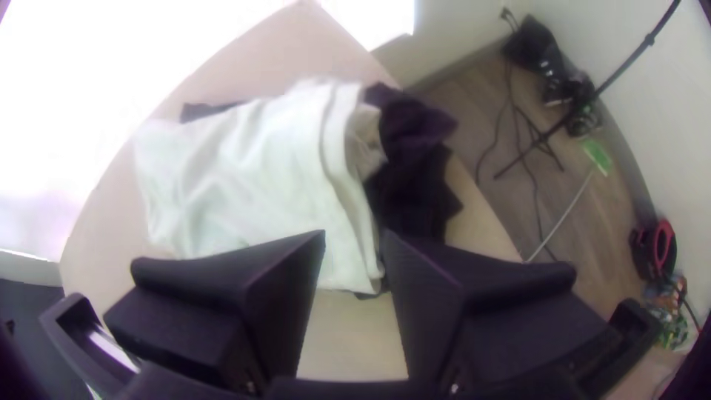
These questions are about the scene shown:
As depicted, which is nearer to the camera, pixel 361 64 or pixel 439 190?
pixel 439 190

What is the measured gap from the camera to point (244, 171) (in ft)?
0.543

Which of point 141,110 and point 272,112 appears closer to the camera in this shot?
point 272,112

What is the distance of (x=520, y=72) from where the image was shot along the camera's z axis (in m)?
1.166

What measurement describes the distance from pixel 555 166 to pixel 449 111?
0.654m

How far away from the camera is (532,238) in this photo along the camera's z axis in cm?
97.9

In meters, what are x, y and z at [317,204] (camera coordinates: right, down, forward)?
(-0.022, 0.020, 0.146)

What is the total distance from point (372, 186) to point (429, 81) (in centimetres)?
115.4

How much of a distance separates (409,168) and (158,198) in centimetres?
26.5

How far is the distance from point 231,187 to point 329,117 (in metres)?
0.094

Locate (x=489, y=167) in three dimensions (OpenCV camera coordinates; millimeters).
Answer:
(633, -10, 1096)

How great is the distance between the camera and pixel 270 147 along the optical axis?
15.9cm

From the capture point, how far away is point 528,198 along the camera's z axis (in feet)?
3.365

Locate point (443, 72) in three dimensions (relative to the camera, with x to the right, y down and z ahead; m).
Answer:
(0.442, -0.492, 1.173)

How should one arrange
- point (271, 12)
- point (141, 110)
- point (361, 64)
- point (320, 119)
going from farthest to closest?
point (141, 110) → point (271, 12) → point (361, 64) → point (320, 119)

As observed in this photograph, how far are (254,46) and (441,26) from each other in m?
0.779

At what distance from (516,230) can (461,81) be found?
81.3cm

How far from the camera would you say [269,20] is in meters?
0.344

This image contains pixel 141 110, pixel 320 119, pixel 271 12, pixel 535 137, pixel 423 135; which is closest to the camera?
pixel 320 119

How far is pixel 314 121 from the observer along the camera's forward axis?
0.479 feet

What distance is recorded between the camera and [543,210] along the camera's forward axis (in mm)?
997

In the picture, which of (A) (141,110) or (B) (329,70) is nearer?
(B) (329,70)

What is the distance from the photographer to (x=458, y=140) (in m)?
1.151
